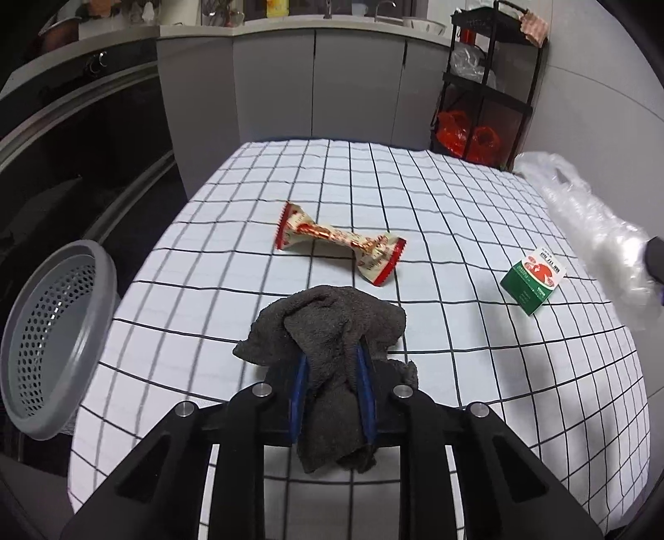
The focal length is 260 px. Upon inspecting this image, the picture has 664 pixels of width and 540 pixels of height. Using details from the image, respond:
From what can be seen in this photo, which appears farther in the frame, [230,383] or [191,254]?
[191,254]

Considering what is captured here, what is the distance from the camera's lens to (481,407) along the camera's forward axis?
64mm

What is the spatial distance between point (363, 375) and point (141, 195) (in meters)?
0.69

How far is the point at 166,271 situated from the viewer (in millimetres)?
217

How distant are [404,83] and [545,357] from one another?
1.05 metres

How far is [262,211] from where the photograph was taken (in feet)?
0.93

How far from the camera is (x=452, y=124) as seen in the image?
27.40 inches

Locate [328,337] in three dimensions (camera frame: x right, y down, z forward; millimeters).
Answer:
(-2, 26, 108)

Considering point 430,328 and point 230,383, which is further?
point 430,328

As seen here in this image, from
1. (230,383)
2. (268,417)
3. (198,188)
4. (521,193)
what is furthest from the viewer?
(198,188)

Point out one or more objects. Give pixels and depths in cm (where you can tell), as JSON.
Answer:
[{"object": "grey perforated basket", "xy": [54, 337]}, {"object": "dark grey cloth", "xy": [332, 332], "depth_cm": 10.9}, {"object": "black rack", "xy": [486, 96], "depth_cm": 48.6}, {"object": "checked table", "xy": [415, 200], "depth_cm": 31.5}]

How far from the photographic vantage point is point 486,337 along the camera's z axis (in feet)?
0.61

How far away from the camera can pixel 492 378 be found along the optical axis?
162mm

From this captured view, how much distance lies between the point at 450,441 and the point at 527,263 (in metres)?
0.24

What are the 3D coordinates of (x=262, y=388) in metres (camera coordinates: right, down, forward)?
(-0.024, 0.037, 0.079)

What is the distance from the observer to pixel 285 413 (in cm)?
7.1

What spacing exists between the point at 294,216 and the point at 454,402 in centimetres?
20.3

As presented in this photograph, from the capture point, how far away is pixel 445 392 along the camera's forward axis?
15.7cm
